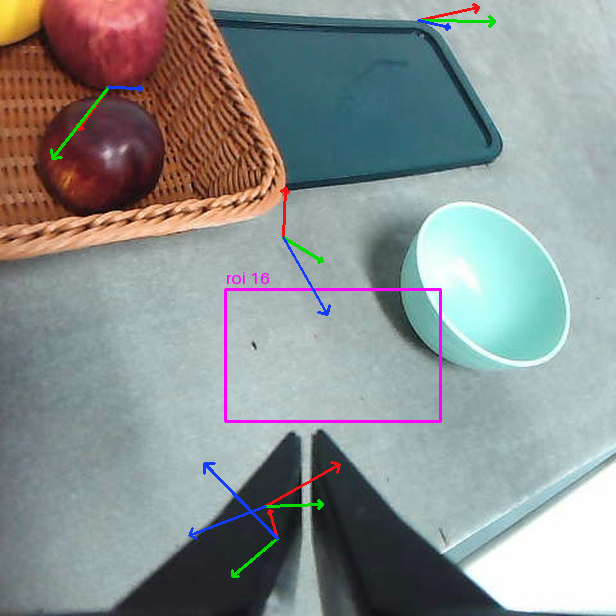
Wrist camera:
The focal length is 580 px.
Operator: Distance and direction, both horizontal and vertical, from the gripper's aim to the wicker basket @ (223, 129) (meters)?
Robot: Move 0.05 m to the left and 0.05 m up to align with the wicker basket @ (223, 129).
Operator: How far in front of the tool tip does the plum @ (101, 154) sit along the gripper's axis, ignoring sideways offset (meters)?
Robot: The plum @ (101, 154): 0.20 m.
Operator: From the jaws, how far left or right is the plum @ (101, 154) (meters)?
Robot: For the plum @ (101, 154): 0.10 m to the left.
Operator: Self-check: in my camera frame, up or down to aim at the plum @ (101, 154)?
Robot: It's up.
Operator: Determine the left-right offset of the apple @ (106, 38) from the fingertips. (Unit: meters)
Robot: 0.11 m to the left or so.
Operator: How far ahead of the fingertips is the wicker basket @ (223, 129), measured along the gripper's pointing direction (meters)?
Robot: Close to 0.27 m.
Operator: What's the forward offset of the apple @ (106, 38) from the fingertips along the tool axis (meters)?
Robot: The apple @ (106, 38) is 0.25 m ahead.
